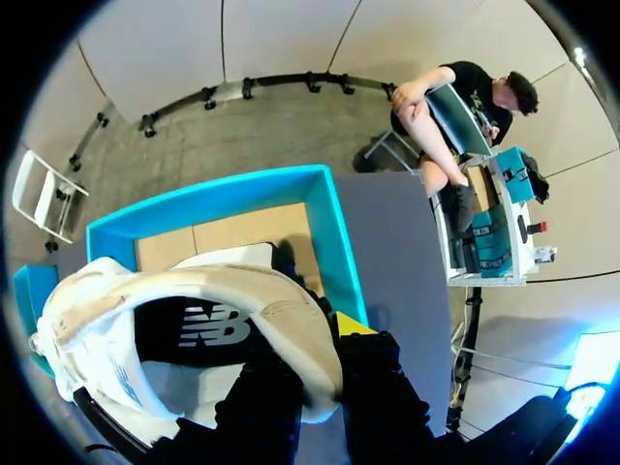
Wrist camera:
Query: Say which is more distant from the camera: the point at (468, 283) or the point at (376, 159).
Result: the point at (376, 159)
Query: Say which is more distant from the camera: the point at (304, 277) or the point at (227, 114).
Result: the point at (227, 114)
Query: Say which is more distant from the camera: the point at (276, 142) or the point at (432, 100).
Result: the point at (276, 142)
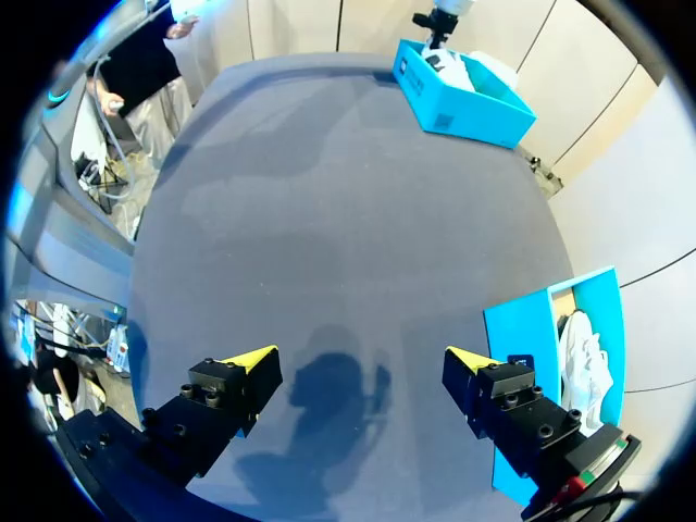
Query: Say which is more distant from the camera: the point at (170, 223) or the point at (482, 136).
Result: the point at (482, 136)
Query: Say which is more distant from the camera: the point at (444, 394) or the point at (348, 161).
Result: the point at (348, 161)
